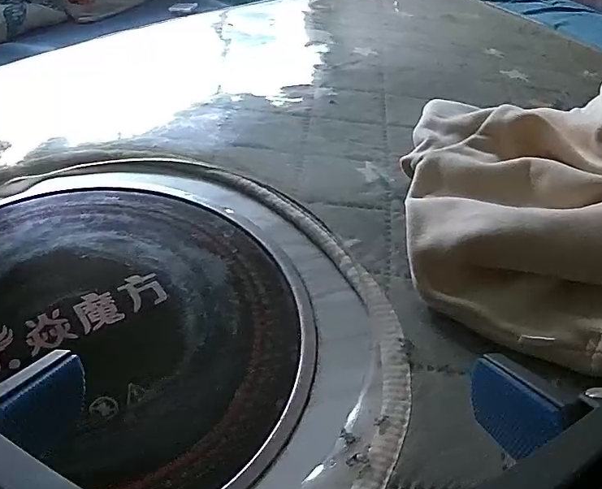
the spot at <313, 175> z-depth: 14.3 inches
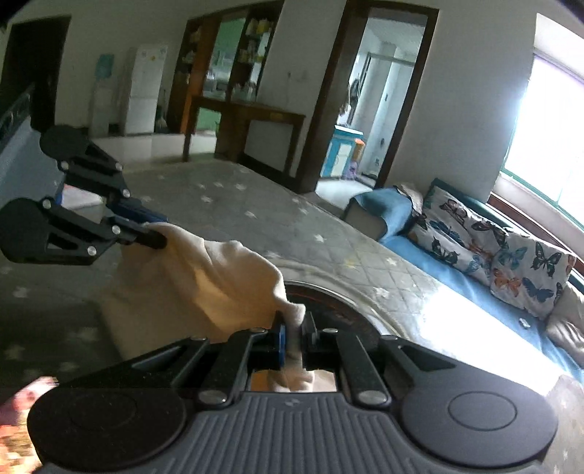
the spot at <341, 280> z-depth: 16.4 inches
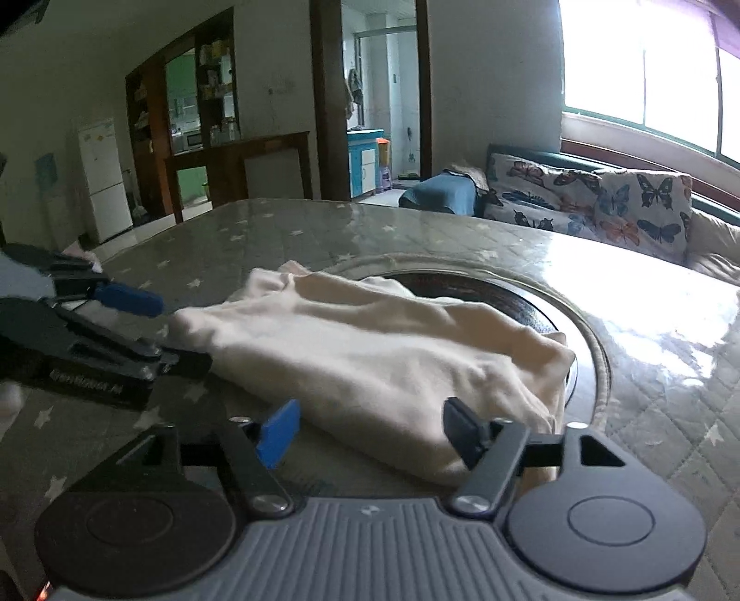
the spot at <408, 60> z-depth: 130.4 inches
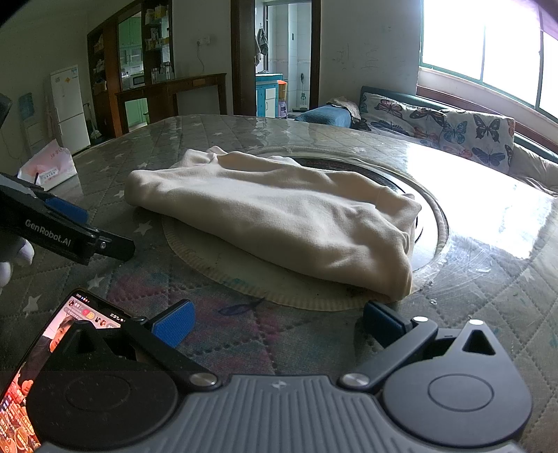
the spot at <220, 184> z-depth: 10.2 inches
